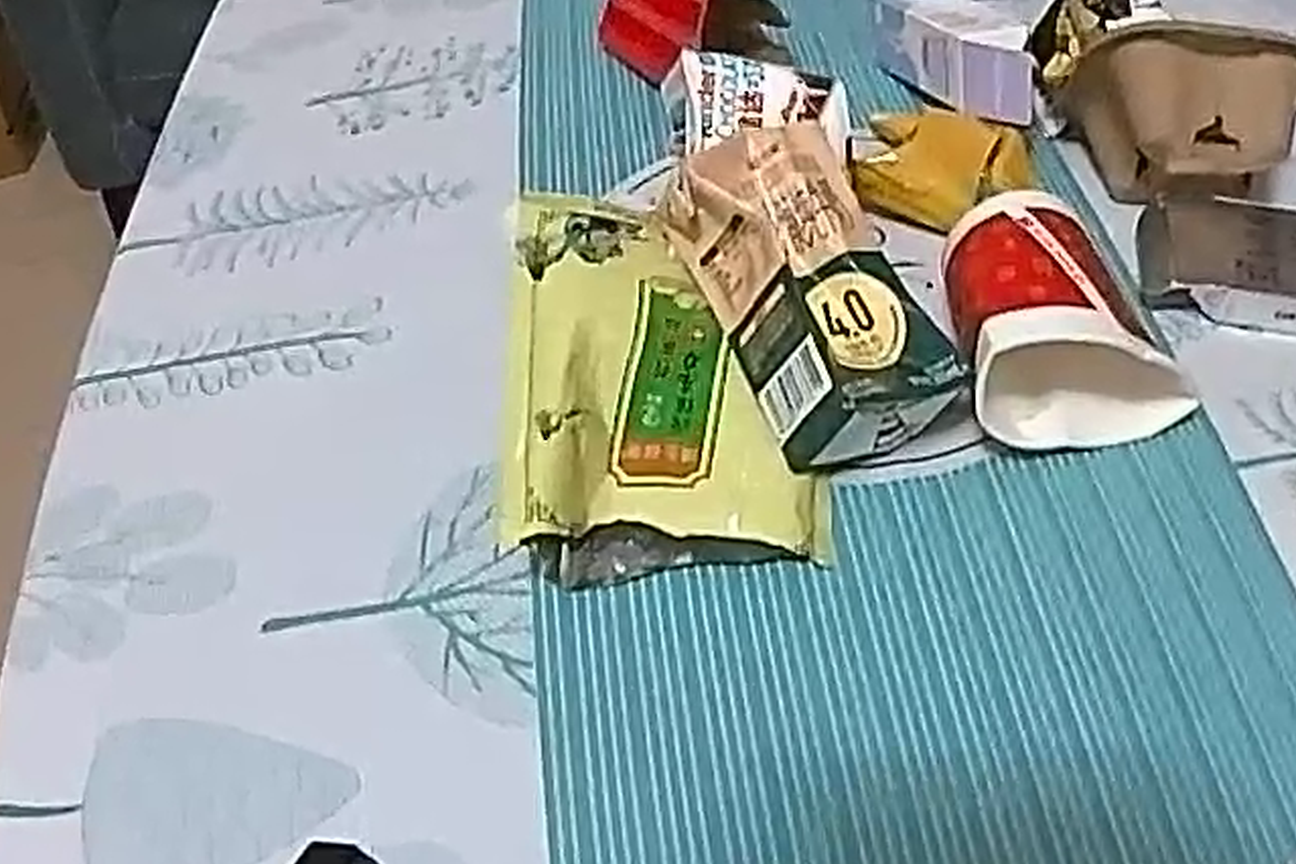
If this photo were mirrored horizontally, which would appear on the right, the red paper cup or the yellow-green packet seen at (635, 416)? the yellow-green packet
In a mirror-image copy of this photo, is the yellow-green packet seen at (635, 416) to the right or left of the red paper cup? right
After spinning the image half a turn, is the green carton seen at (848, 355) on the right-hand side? no
